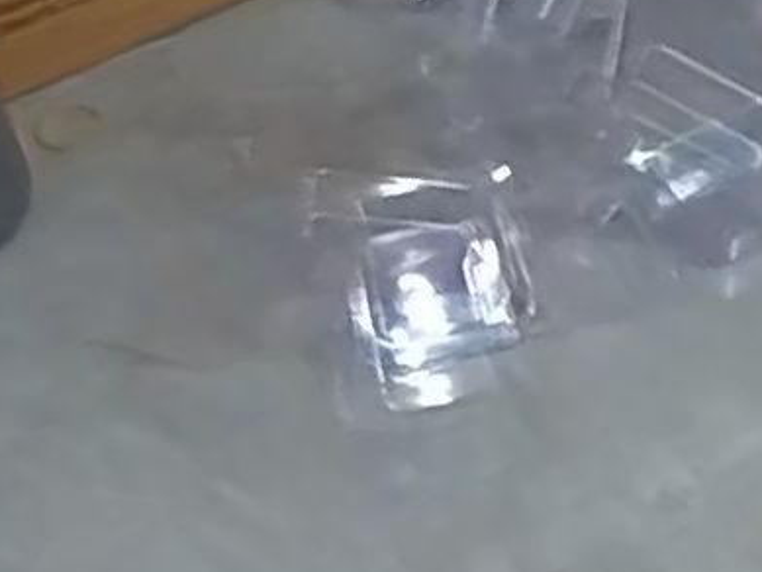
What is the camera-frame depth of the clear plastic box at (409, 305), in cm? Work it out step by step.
Edge pixels: (423, 173), (423, 412)
Physical size across the line of sight ≈ 9.4 cm
Size in pixels = 412 - 173 = 239 px
Focal length ≈ 1330 px
Depth = focal length × physical size / size in pixels = 1330 × 9.4 / 239 = 52.3 cm
